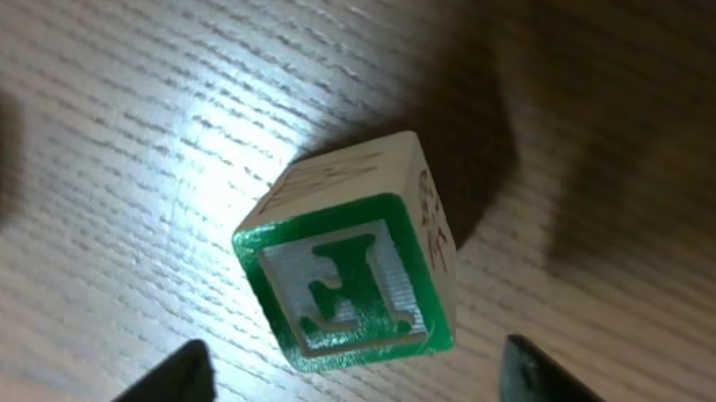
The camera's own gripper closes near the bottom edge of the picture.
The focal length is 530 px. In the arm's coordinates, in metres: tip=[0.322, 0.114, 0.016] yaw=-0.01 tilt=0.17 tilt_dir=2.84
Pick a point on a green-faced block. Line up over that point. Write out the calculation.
Green-faced block: pixel (345, 250)
Going straight down, the gripper lands at: (367, 295)
Gap right in the picture ~ 0.000 m
Gap up in the picture ~ 0.028 m
Picture right, in the arm's axes = (cos(yaw), sin(yaw)) = (cos(-0.01), sin(-0.01)) = (1.000, -0.010)
Picture up, in the arm's axes = (-sin(yaw), cos(yaw)) = (0.010, 1.000)
Move = gap right * picture right + gap up * picture up = 0.000 * (1.000, -0.010) + 0.028 * (0.010, 1.000) = (0.000, 0.028) m
Goal = tip + move = (0.322, 0.114) + (0.000, 0.028) = (0.322, 0.142) m
Length of the move = sqrt(0.000**2 + 0.028**2) = 0.028 m
Already lined up (within 0.02 m)? 0.028 >= 0.02, so no
